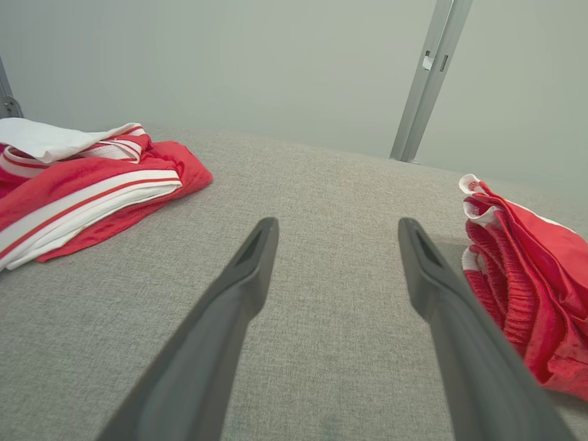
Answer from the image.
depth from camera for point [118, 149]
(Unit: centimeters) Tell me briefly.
Point [118, 149] has a depth from the camera of 28.4 centimeters.

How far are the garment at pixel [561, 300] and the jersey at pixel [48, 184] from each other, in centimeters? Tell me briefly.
Between the garment at pixel [561, 300] and the jersey at pixel [48, 184], the distance is 35.0 centimeters.

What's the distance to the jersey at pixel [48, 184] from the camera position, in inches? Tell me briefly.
The jersey at pixel [48, 184] has a depth from the camera of 9.1 inches.

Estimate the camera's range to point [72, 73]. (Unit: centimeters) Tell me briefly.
Point [72, 73] is at a depth of 73.3 centimeters.

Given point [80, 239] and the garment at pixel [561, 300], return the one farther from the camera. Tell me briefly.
For point [80, 239] versus the garment at pixel [561, 300], the deeper object is point [80, 239].

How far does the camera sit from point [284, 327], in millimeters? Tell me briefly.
In camera coordinates, point [284, 327] has a depth of 199 millimeters.

